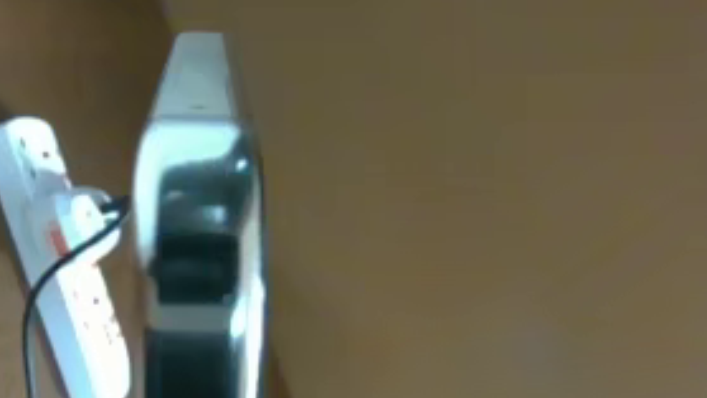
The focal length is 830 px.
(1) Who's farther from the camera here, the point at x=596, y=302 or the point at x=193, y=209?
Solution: The point at x=596, y=302 is farther.
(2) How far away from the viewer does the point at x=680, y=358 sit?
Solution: Somewhere near 84.9 centimetres.
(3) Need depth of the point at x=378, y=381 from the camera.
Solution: Roughly 92.8 centimetres from the viewpoint.
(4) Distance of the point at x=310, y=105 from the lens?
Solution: The depth is 90.2 centimetres.
